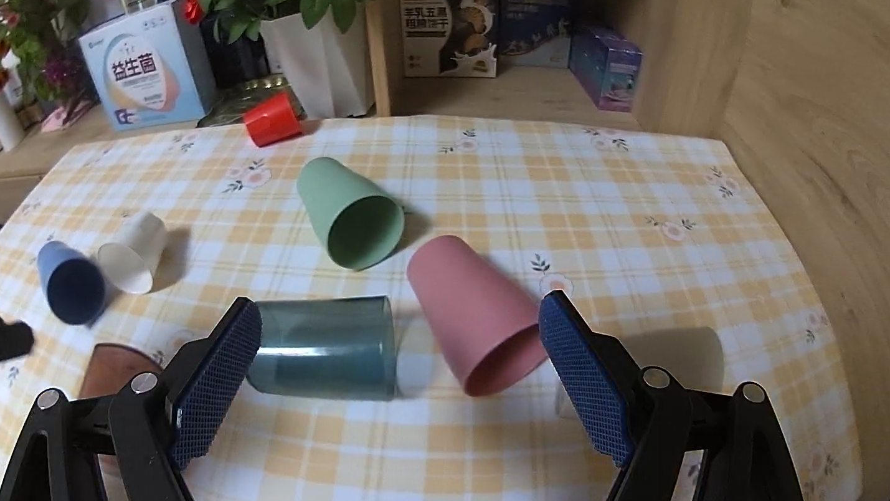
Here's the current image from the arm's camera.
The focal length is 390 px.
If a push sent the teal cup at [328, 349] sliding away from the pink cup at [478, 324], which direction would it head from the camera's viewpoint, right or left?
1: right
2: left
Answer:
2
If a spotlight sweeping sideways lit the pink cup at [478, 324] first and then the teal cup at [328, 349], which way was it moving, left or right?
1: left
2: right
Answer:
1
